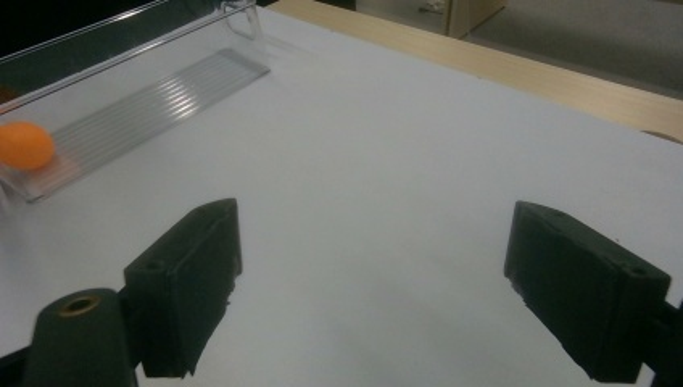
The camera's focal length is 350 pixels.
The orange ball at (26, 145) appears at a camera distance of 287 millimetres.
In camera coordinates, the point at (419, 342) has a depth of 184 millimetres.
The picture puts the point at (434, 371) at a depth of 174 millimetres.
